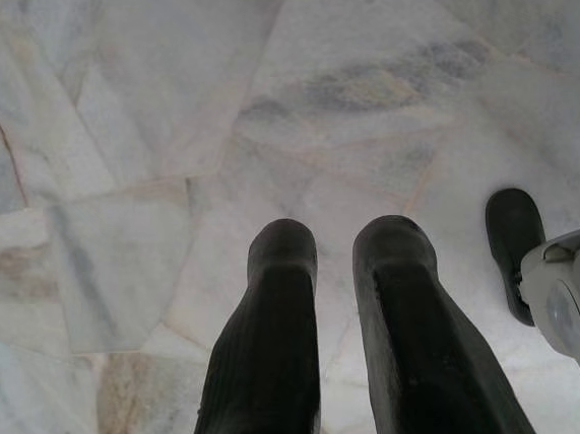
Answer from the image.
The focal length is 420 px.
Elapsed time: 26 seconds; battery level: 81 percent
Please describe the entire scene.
Two dark gripper fingers extend upward from the bottom edge of the image over a pale stone floor with grey and brownish veining. The floor is made up of irregularly shaped pieces. At the right edge, part of a light grey device with a black, rounded part is visible.

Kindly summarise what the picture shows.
The picture shows two dark gripper fingers above a pale, veined stone floor, with part of a grey and black device at the right edge.

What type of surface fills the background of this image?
A polished stone floor.

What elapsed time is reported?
The reported elapsed time is 26 seconds.

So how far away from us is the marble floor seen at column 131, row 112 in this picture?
29.6 inches

